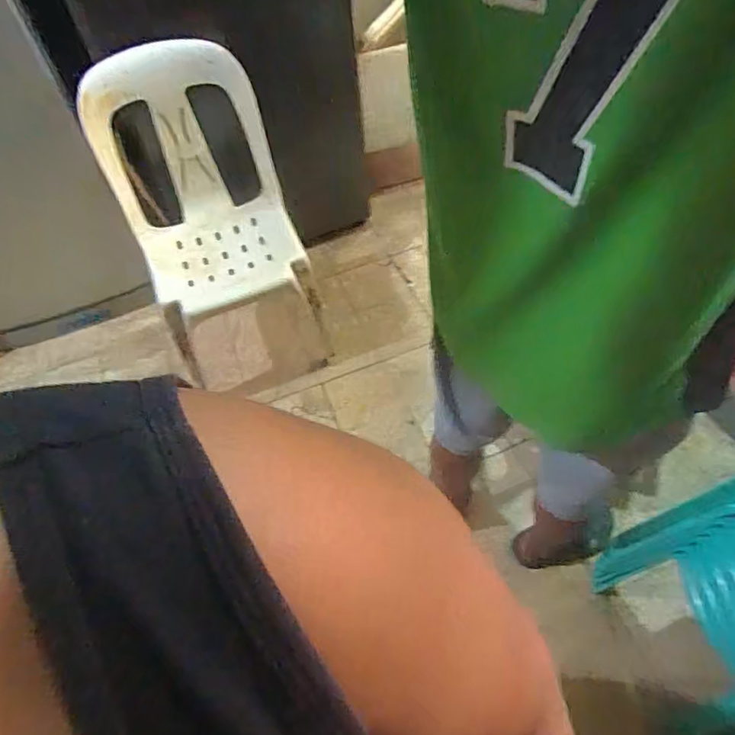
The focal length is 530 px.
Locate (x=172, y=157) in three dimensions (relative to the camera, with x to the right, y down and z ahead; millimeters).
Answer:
(-475, -512, 1294)

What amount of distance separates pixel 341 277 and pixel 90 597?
5.320 ft

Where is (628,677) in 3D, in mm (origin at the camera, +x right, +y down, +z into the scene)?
(525, 623, 1068)

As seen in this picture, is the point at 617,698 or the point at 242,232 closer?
the point at 617,698

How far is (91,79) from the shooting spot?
3.739ft

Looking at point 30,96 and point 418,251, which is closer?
point 30,96

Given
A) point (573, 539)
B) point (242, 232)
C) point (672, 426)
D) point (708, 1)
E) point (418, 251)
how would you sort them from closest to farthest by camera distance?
point (708, 1) < point (672, 426) < point (573, 539) < point (242, 232) < point (418, 251)

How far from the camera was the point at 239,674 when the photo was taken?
126 millimetres

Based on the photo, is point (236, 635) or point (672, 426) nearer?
point (236, 635)

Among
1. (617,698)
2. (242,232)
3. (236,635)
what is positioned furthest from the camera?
(242,232)

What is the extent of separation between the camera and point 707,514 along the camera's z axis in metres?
0.753

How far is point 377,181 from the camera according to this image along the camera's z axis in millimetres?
1903

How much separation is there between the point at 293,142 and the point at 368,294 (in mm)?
587

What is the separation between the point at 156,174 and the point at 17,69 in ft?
1.067

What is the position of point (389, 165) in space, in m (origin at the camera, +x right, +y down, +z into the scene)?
(0.077, -0.690, 1.811)

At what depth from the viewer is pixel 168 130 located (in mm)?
1246

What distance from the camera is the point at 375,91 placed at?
154.9 centimetres

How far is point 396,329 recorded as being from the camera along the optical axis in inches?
63.90

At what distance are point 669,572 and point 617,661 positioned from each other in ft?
0.721

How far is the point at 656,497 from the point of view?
1248 millimetres

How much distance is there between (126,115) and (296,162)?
73.2 centimetres

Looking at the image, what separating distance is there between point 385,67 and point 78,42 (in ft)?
2.540

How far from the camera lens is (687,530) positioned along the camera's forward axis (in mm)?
792
